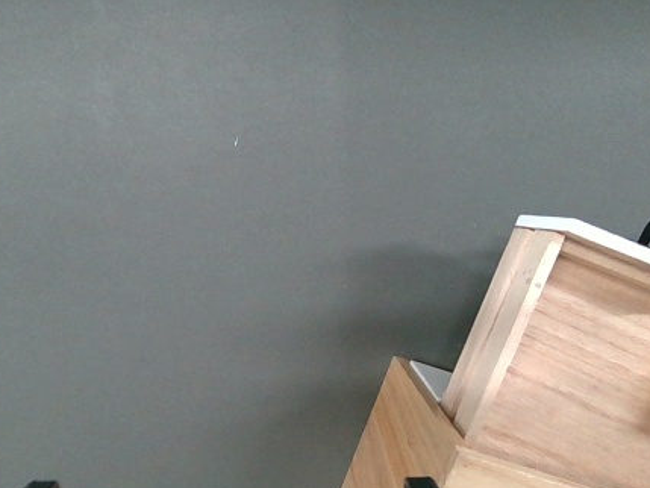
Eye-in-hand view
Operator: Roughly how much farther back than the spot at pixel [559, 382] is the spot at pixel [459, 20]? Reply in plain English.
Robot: 8.9cm farther.
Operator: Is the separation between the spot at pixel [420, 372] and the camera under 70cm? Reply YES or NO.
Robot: YES
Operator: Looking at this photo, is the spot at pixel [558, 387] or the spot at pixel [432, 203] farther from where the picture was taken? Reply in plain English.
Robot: That's the spot at pixel [432, 203].
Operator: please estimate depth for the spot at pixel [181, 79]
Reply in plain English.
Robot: Approximately 53.5cm.
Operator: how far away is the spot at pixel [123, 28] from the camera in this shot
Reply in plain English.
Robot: Somewhere near 52.6cm.
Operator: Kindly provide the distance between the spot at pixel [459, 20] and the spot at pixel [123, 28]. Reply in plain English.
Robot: roughly 29.9cm
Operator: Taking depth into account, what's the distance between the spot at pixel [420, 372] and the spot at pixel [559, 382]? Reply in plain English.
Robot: Roughly 12.2cm in a straight line.
